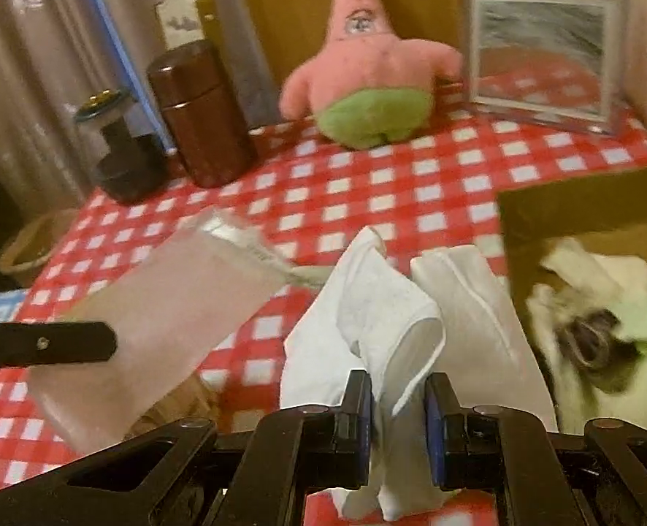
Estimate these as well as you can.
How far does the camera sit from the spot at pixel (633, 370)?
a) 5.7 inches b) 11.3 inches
b

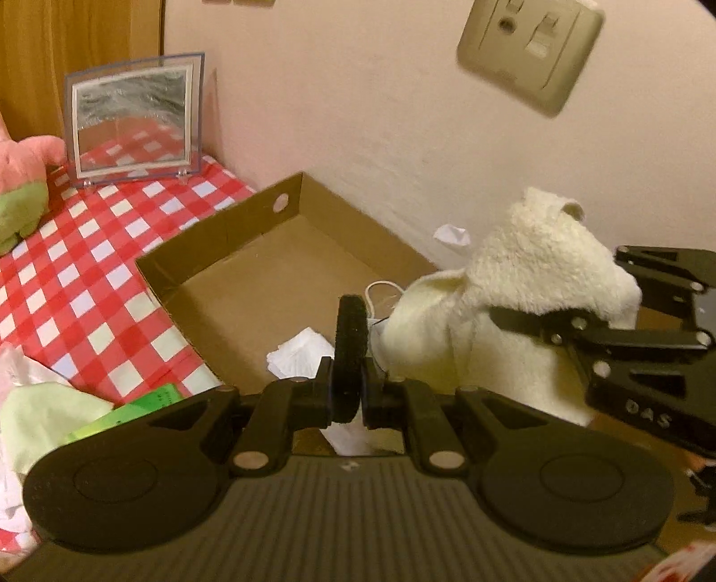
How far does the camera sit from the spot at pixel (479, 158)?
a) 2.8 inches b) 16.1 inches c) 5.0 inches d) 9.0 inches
d

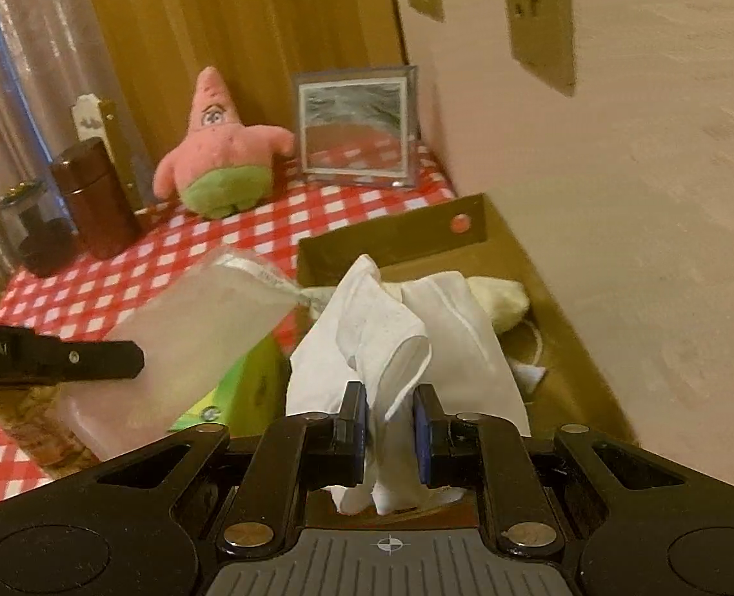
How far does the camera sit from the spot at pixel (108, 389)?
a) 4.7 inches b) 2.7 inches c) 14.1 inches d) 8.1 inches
d

